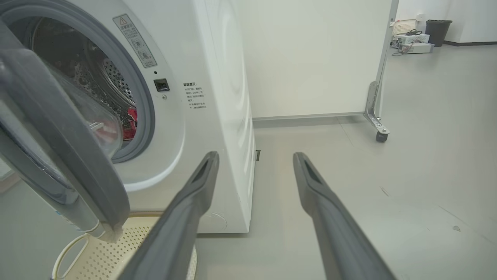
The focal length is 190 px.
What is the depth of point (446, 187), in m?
0.606
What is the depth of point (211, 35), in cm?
30.3
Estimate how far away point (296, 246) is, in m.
0.518
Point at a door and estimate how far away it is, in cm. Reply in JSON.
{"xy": [66, 140], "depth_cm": 15.0}
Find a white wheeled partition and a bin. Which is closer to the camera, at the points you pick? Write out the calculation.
White wheeled partition: pixel (382, 136), depth ≈ 83.8 cm
Bin: pixel (437, 31), depth ≈ 219.7 cm
Comparison: 83.8 < 219.7
Closer to the camera: white wheeled partition
